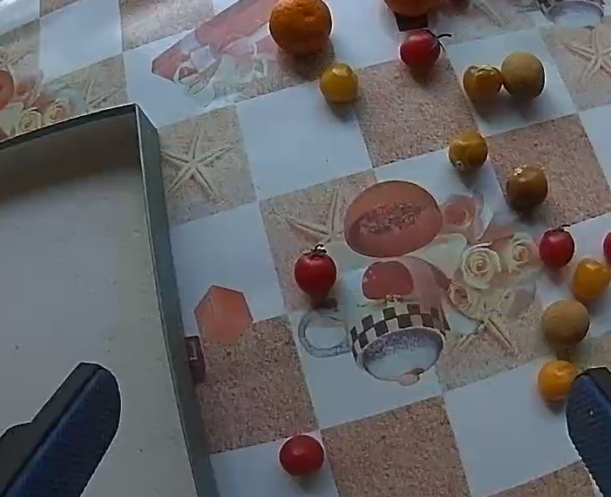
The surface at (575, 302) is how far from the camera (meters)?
0.249 m
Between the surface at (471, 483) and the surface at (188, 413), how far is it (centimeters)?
14.7 cm
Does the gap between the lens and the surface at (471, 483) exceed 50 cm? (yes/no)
No
